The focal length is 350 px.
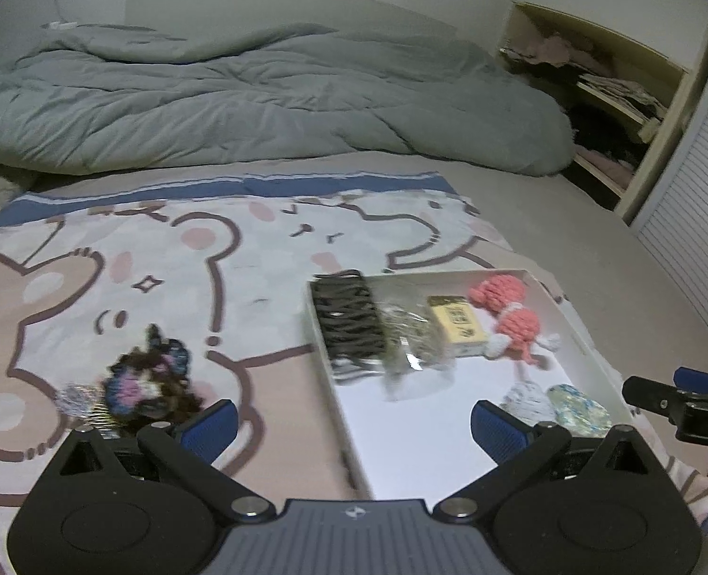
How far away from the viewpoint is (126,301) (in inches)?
12.91

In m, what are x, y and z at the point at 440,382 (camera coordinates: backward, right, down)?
(-0.346, 0.089, 0.097)

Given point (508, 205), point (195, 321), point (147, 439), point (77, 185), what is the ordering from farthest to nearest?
point (508, 205) > point (77, 185) > point (195, 321) > point (147, 439)

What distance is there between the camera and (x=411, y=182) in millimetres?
681

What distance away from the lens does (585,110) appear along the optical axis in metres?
1.096

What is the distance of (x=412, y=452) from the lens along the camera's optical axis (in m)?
0.284

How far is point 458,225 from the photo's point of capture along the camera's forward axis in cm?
57.4

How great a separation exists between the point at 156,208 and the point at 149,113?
261mm

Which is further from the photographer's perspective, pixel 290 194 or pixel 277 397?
pixel 290 194

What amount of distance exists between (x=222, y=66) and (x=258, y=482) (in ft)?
2.958

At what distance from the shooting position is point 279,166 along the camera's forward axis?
2.086 ft

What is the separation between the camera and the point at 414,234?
1.746ft

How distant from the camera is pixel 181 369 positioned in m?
0.236

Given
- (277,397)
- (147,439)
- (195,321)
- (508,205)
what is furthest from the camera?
(508,205)

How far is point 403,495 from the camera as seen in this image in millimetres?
253

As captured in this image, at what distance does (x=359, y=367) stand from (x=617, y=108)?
1202 millimetres

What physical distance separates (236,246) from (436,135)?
23.95 inches

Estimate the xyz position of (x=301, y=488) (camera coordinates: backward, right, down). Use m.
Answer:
(-0.242, -0.042, 0.156)

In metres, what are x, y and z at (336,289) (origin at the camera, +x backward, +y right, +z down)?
(-0.346, -0.017, 0.002)

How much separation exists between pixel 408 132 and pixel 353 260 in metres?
0.478

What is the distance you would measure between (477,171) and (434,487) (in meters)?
0.797

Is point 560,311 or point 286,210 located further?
point 286,210

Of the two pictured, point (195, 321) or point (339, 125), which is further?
point (339, 125)
